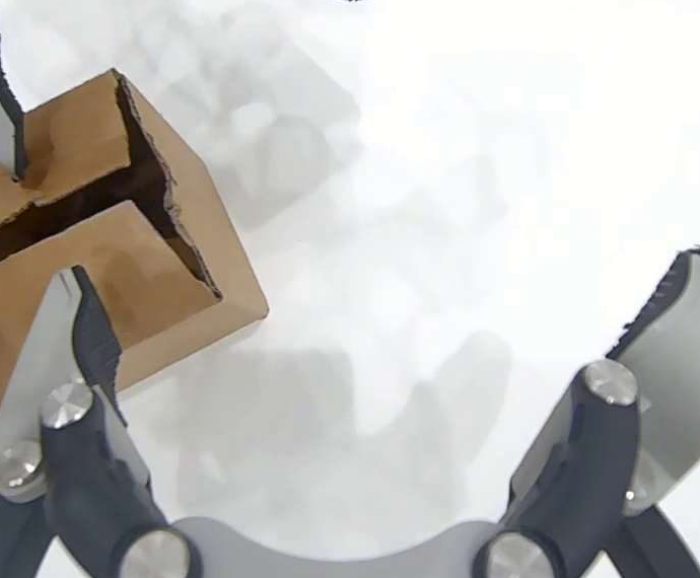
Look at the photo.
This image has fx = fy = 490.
deeper object, point [75, 401] vs point [503, 294]: Point [503, 294]
measured depth of point [588, 341]: 21 cm
point [24, 60] z-depth: 23 cm
closer: point [485, 215] or point [107, 228]: Point [107, 228]
measured depth of point [23, 327]: 13 cm
point [24, 60] / point [588, 341] distance: 30 cm
3D dist point [107, 228] to point [75, 401]: 6 cm
